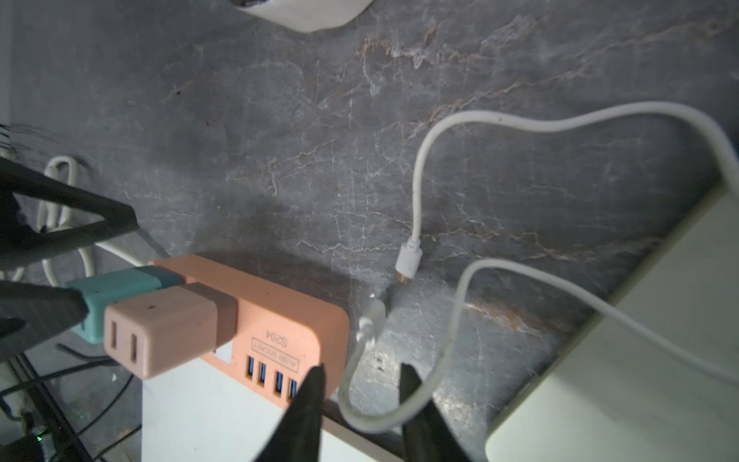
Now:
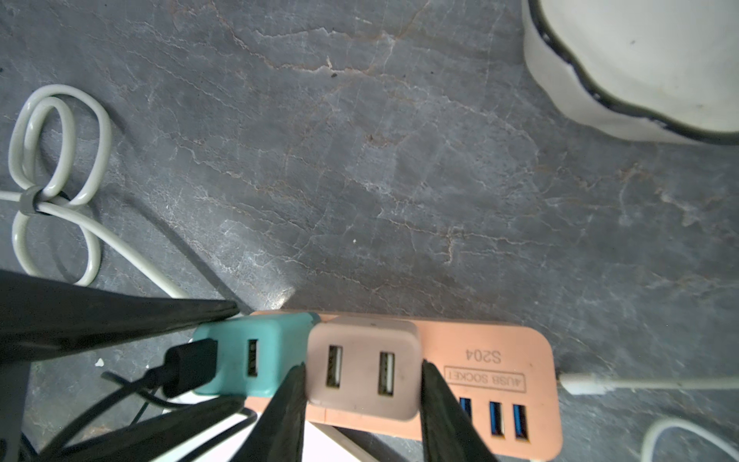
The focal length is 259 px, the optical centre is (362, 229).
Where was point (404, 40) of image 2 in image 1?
[206, 43]
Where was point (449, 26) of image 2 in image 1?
[226, 16]
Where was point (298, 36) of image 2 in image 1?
[156, 78]
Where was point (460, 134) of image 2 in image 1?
[253, 88]
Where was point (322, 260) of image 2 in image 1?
[205, 233]
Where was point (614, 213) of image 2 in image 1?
[365, 88]
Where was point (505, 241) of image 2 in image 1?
[303, 155]
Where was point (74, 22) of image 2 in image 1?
[61, 141]
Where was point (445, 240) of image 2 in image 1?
[268, 176]
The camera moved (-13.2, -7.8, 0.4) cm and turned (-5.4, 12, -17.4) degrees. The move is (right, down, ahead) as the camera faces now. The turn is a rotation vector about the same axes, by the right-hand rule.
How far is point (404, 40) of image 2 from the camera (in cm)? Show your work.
Match in image 1: (206, 43)
Lens distortion: small, but non-square pixels can throw off triangulation
Estimated depth ≈ 15.3 cm
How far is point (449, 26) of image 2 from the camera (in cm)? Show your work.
Match in image 1: (226, 16)
Lens distortion: small, but non-square pixels can throw off triangulation
Estimated depth ≈ 14.6 cm
